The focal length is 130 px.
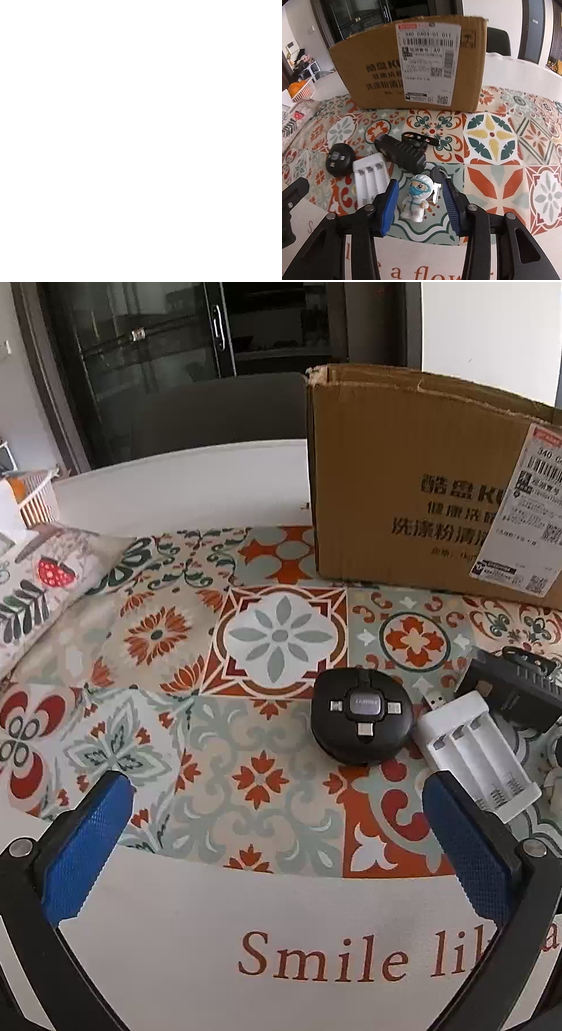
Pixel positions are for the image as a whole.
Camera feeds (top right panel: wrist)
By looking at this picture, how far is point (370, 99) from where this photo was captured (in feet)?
0.74

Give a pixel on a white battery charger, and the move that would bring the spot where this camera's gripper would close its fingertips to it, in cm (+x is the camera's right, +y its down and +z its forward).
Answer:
[369, 180], offset (-6.7, 0.7, 3.0)

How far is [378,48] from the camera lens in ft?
0.46

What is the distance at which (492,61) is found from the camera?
35.0 cm

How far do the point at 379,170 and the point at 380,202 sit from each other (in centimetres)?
8.7

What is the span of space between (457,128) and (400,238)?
0.556ft

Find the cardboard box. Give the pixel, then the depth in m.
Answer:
(416,64), 0.155 m

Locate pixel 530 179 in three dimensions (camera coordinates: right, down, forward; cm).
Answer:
(14.9, 5.0, 13.0)

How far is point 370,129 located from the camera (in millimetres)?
221

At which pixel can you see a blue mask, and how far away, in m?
[414, 191], 0.125 m

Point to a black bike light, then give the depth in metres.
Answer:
(402, 154), 0.150 metres

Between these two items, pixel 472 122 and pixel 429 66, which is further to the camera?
pixel 472 122

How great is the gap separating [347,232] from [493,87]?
0.34m

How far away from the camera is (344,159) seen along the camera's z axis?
0.532 feet

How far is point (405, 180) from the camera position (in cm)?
15.9

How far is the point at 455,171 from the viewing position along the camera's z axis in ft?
0.52

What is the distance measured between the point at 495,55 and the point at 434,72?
420 mm

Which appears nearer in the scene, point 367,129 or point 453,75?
point 453,75

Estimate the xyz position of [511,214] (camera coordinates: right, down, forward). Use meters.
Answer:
(0.059, 0.047, 0.061)

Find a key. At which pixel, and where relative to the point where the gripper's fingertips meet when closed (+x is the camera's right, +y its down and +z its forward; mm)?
(437, 180), offset (18, 1, 19)

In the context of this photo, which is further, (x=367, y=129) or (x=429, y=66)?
(x=367, y=129)

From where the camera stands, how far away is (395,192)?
10.2cm

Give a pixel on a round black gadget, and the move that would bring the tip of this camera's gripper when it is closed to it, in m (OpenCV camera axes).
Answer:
(340, 159), offset (-0.116, -0.019, 0.035)
